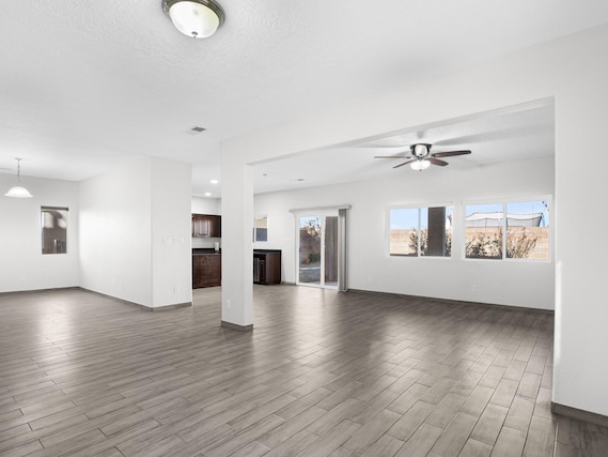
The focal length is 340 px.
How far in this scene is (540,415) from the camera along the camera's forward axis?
2589 millimetres

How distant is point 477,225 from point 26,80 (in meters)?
7.29

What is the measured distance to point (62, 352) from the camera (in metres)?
3.86

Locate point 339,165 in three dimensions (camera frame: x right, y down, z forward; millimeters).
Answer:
(681, -1227, 6725)

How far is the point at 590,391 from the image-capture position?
2.46 meters

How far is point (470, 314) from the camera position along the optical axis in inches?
238

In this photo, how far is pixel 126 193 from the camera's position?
21.9 feet

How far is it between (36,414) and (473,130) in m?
5.35

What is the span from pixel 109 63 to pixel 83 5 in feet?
2.44

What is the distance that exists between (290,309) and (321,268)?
3150 mm

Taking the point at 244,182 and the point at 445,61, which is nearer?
the point at 445,61

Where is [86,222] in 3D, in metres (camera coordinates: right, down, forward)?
(-5.27, -0.15, 8.20)

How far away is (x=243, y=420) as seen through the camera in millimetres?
2459

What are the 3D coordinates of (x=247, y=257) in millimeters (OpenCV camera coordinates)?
(-793, 403, 4787)

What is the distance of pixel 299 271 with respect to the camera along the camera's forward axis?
9875 mm

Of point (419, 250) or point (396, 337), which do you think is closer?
point (396, 337)

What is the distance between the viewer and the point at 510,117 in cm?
409

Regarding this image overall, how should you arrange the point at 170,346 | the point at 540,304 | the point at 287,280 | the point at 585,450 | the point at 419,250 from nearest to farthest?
the point at 585,450 < the point at 170,346 < the point at 540,304 < the point at 419,250 < the point at 287,280

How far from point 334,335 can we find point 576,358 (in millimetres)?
2685

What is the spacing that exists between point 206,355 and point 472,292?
5.37 metres

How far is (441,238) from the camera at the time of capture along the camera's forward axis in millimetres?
7424

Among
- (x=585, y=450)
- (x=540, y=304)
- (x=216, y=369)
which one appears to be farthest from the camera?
(x=540, y=304)

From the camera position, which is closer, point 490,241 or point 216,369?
point 216,369
